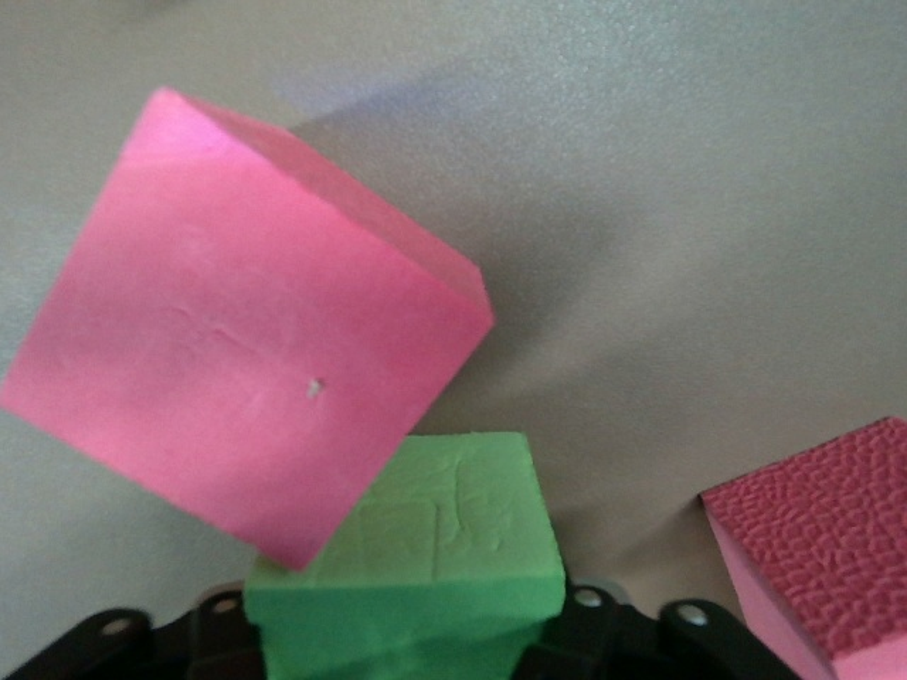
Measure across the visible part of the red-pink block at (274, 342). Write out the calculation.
Real size ~ 5.8 cm
Endpoints: (81, 233), (416, 423)
Size in the image = sqrt((416 - 81)**2 + (423 - 233)**2) = 385 px
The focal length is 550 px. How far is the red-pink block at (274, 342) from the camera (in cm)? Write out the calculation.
Depth = focal length * real size / size in the image = 550 * 5.8 / 385 = 8.3 cm
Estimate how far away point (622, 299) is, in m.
0.144
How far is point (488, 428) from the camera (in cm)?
15.4
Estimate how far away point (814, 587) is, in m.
0.121
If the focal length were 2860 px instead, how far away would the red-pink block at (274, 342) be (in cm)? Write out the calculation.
Depth = focal length * real size / size in the image = 2860 * 5.8 / 385 = 43.1 cm
